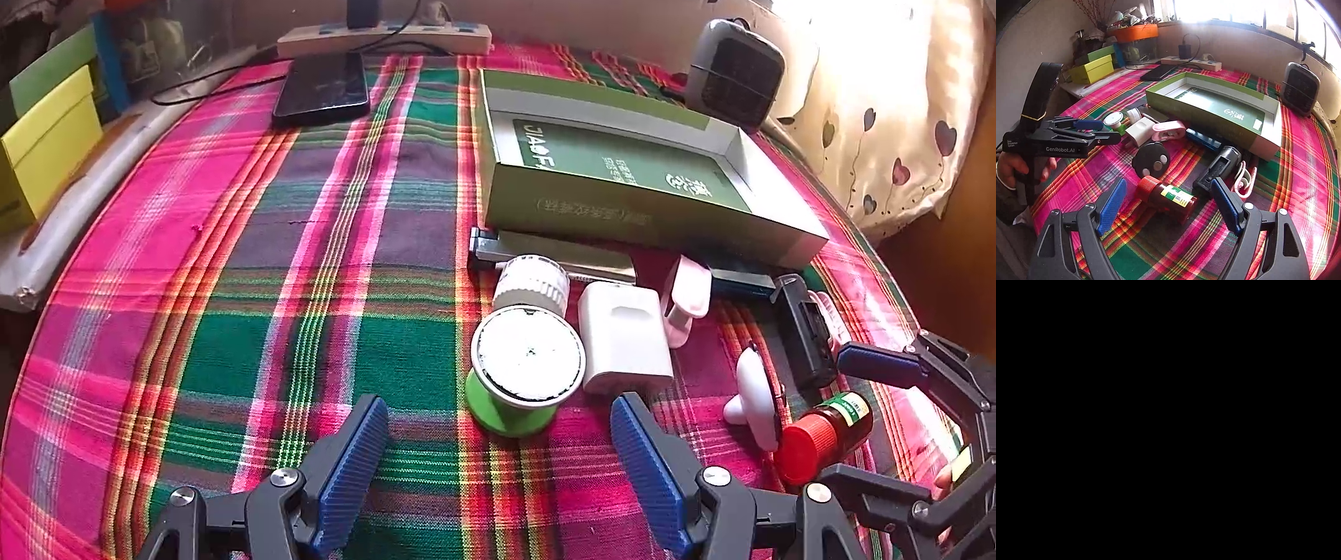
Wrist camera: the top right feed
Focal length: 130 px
<question>Looking at this photo, is the open green box near (1212, 108) or the red cap near (1147, 188) farther from where the picture was taken?</question>
<answer>The open green box</answer>
<question>What's the distance to the black battery holder near (1220, 168) from the camera position?</question>
<answer>Approximately 135 millimetres</answer>
<question>what is distance of the black round disc near (1151, 160) to the camera</question>
<answer>Approximately 150 millimetres</answer>
<question>distance camera the pink strap near (1243, 181)</question>
<answer>Approximately 129 millimetres</answer>
<question>Between pixel (1157, 255) and pixel (1062, 125), which is at greater depth?</question>
<answer>Pixel (1062, 125)</answer>
<question>What depth would a depth sensor at the camera report for pixel (1175, 119)?</question>
<answer>Approximately 225 millimetres</answer>
<question>I'd like the distance from the camera to pixel (1207, 35).</question>
<answer>Approximately 412 millimetres</answer>
